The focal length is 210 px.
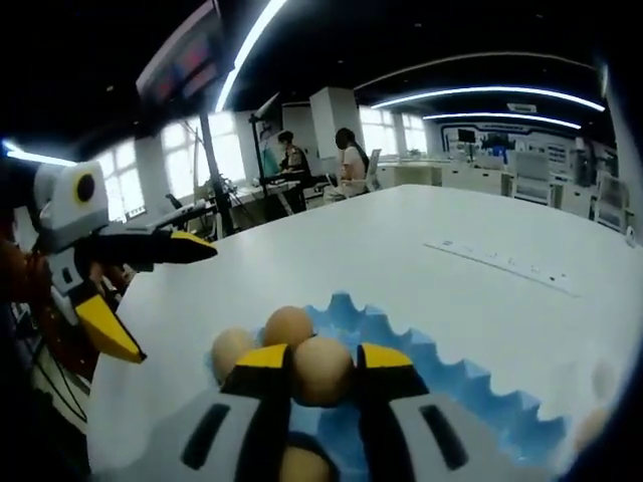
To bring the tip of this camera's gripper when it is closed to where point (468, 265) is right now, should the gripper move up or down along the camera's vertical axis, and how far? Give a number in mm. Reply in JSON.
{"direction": "up", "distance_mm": 31}

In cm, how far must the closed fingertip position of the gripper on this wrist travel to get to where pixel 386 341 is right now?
4.3

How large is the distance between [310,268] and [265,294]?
84 mm

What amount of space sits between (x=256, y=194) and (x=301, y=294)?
6.080 ft

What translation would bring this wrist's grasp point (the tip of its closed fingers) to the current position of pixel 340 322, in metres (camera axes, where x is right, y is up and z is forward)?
(0.003, -0.012, 0.054)

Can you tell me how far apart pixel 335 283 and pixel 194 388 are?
209mm

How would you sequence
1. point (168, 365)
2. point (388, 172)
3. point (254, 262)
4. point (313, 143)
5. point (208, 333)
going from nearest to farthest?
point (168, 365)
point (208, 333)
point (254, 262)
point (388, 172)
point (313, 143)

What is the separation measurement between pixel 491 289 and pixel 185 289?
0.462 meters

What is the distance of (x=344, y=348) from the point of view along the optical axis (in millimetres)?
116

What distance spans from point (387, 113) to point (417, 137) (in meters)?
1.211

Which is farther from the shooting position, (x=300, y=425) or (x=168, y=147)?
(x=168, y=147)

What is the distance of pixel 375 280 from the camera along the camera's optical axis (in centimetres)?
26.4

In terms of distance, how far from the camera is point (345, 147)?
6.795 feet

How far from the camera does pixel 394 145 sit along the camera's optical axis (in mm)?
5197

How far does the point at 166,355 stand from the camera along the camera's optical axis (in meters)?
0.166

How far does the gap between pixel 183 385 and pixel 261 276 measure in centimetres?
20.8

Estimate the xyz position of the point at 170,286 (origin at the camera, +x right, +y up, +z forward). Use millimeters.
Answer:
(-299, -75, 325)

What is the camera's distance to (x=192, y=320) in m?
0.227

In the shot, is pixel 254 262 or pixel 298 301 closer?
pixel 298 301

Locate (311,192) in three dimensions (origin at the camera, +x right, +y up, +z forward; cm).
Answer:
(-24.0, 108.4, 398.0)

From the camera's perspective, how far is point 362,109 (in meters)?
4.573

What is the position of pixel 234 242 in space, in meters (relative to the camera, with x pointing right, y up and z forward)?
(-0.230, 0.015, 0.507)

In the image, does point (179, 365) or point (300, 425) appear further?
point (179, 365)

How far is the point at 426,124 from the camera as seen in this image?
518.0 cm

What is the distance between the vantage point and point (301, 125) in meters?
4.273

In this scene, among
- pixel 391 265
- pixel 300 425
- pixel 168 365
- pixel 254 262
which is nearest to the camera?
pixel 300 425

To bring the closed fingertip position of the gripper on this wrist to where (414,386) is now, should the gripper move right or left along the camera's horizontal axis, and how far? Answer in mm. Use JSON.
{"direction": "right", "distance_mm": 21}
